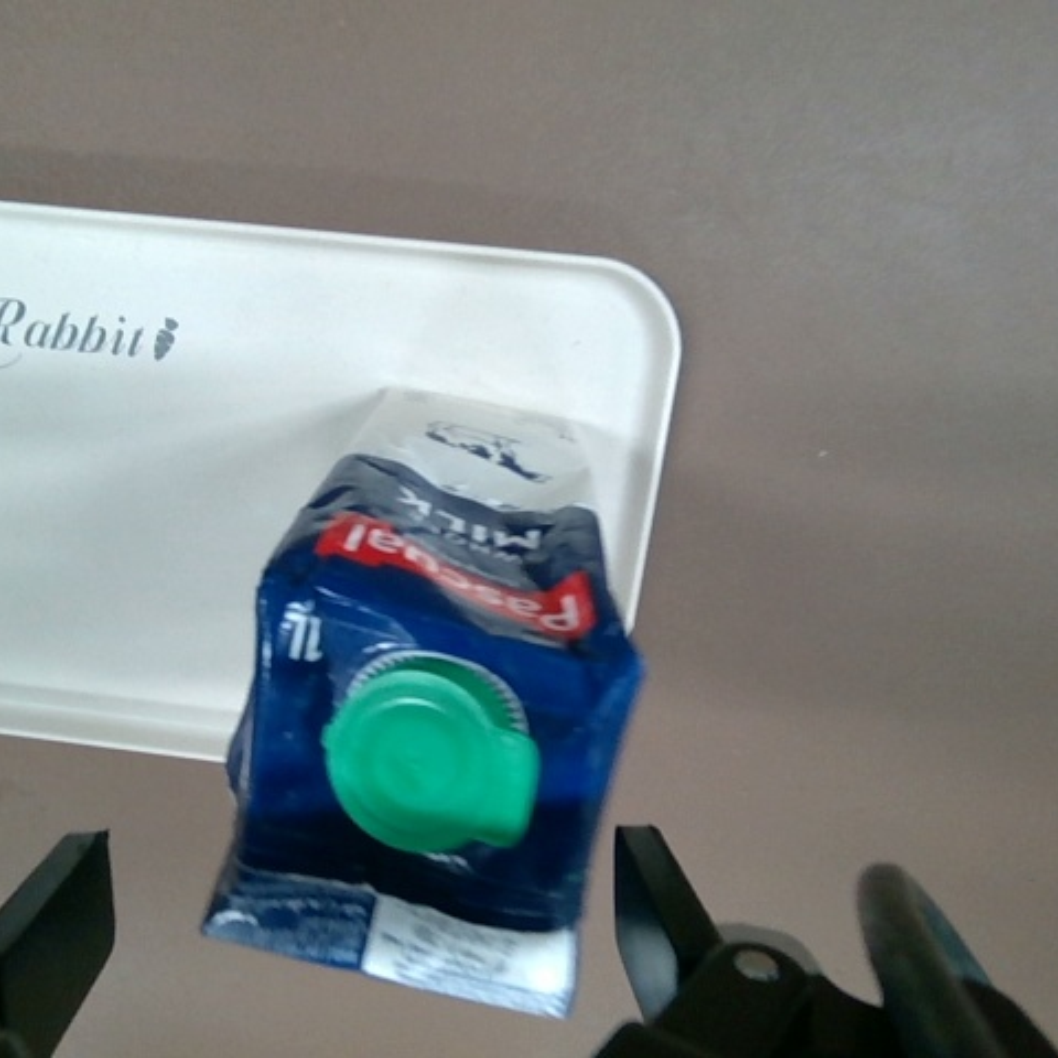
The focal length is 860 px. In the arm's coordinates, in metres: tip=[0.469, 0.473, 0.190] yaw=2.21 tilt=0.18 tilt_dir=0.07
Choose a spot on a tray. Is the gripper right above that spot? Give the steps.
Tray: pixel (153, 508)
Where the gripper would land: (363, 842)
Offset right in the picture ~ -0.114 m
Offset up in the picture ~ 0.019 m
Picture right, in the arm's axes = (cos(yaw), sin(yaw)) = (cos(2.21), sin(2.21)) = (-0.597, 0.803)
Picture up, in the arm's axes = (-sin(yaw), cos(yaw)) = (-0.803, -0.597)
Move = offset right * picture right + offset up * picture up = -0.114 * (-0.597, 0.803) + 0.019 * (-0.803, -0.597) = (0.053, -0.103) m
Goal = tip + move = (0.469, 0.473) + (0.053, -0.103) = (0.522, 0.370) m
Length of the move = sqrt(0.053**2 + (-0.103)**2) = 0.116 m
Lined up (within 0.02 m)? 0.116 >= 0.02, so no
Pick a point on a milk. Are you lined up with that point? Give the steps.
Milk: pixel (437, 664)
Where the gripper would land: (363, 842)
Offset right in the picture ~ 0.015 m
Offset up in the picture ~ 0.040 m
Picture right, in the arm's axes = (cos(yaw), sin(yaw)) = (cos(2.21), sin(2.21)) = (-0.597, 0.803)
Picture up, in the arm's axes = (-sin(yaw), cos(yaw)) = (-0.803, -0.597)
Move = offset right * picture right + offset up * picture up = 0.015 * (-0.597, 0.803) + 0.040 * (-0.803, -0.597) = (-0.041, -0.012) m
Goal = tip + move = (0.469, 0.473) + (-0.041, -0.012) = (0.428, 0.461) m
Length of the move = sqrt((-0.041)**2 + (-0.012)**2) = 0.043 m
Lined up (within 0.02 m)? 0.043 >= 0.02, so no
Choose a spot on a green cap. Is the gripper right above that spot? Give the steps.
Green cap: pixel (426, 761)
Where the gripper would land: (363, 842)
Offset right in the picture ~ 0.013 m
Offset up in the picture ~ 0.026 m
Picture right, in the arm's axes = (cos(yaw), sin(yaw)) = (cos(2.21), sin(2.21)) = (-0.597, 0.803)
Picture up, in the arm's axes = (-sin(yaw), cos(yaw)) = (-0.803, -0.597)
Move = offset right * picture right + offset up * picture up = 0.013 * (-0.597, 0.803) + 0.026 * (-0.803, -0.597) = (-0.029, -0.005) m
Goal = tip + move = (0.469, 0.473) + (-0.029, -0.005) = (0.440, 0.468) m
Length of the move = sqrt((-0.029)**2 + (-0.005)**2) = 0.029 m
Lined up (within 0.02 m)? 0.029 >= 0.02, so no
